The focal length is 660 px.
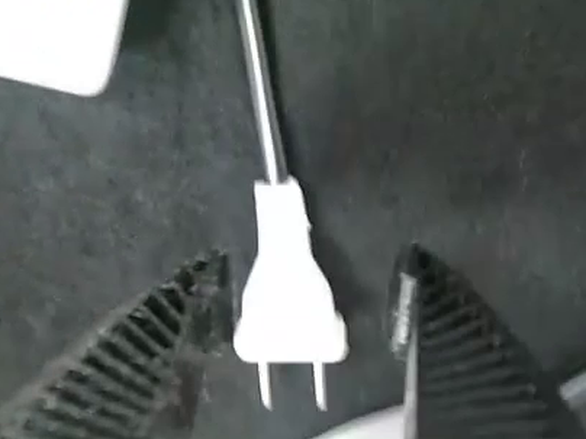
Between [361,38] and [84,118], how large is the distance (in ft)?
0.193

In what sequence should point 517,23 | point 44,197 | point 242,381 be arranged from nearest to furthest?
1. point 517,23
2. point 44,197
3. point 242,381

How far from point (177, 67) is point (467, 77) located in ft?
0.187

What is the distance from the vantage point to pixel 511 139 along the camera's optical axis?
0.133 meters

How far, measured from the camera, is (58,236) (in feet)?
0.485

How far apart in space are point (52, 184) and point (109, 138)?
17 mm

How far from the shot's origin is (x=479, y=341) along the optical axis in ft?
0.342

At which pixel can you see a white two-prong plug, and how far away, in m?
[290, 300], 0.139 m

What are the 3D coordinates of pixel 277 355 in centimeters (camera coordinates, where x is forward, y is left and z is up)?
(14.2, 0.3, -2.9)

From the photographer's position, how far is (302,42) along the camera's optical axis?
0.126 meters

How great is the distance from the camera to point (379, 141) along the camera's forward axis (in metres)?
0.134

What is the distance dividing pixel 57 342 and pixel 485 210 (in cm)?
10.5

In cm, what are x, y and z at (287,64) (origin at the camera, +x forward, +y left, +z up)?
(12.8, 0.1, 3.1)

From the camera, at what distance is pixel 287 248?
0.139 metres

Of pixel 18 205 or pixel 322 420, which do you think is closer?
pixel 18 205

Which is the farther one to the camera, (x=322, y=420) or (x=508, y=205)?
(x=322, y=420)

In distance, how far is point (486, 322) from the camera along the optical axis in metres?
0.108

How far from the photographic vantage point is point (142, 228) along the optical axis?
146 millimetres
